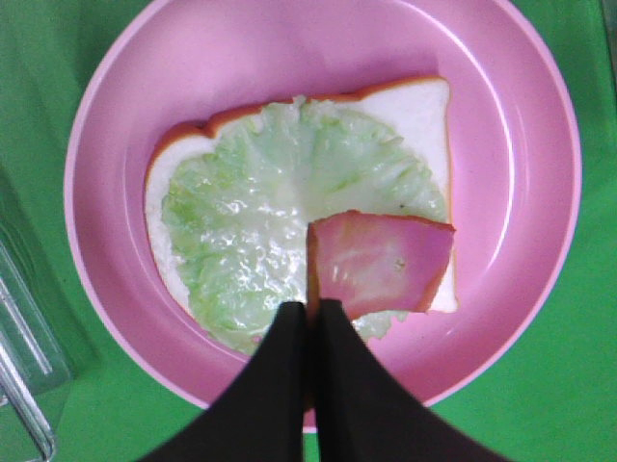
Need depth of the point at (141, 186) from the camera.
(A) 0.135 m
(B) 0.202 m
B
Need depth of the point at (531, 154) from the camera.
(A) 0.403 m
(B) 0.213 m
B
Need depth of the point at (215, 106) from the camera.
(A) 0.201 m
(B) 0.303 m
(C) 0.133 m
A
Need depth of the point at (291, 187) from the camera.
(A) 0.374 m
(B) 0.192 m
B
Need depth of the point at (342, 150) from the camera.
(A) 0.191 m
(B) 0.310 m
A
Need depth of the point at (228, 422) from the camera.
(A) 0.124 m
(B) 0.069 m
B
